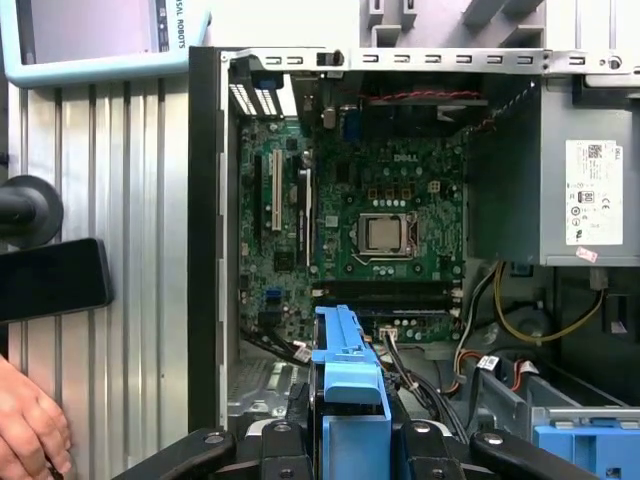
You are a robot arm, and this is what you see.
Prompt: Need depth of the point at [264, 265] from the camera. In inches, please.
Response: 17.1 inches.

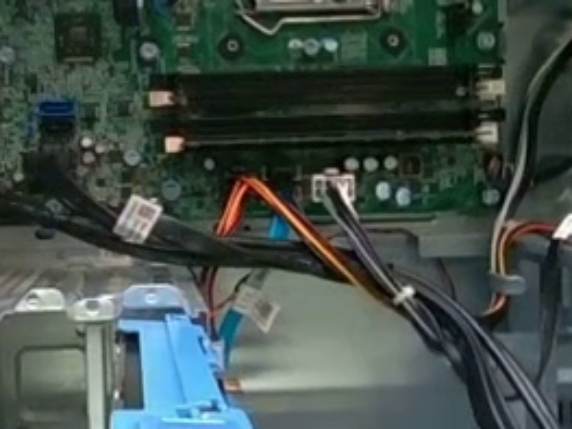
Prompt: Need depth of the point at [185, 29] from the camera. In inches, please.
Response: 15.5 inches.

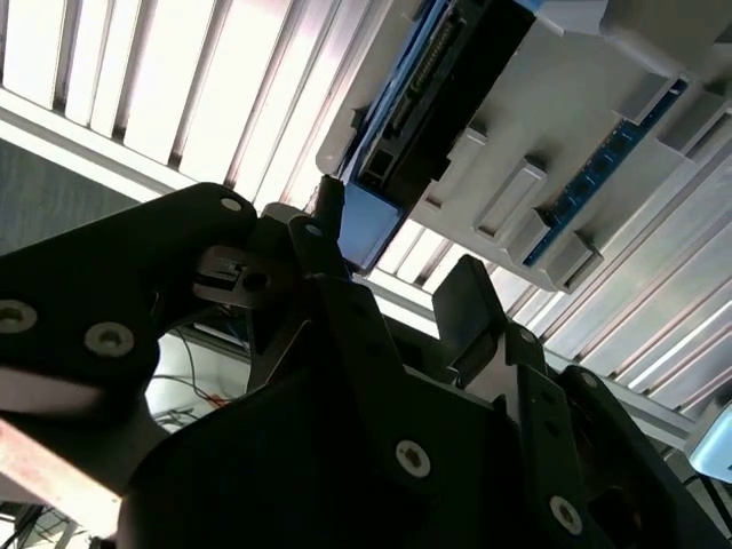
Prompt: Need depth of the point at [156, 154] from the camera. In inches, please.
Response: 12.2 inches.

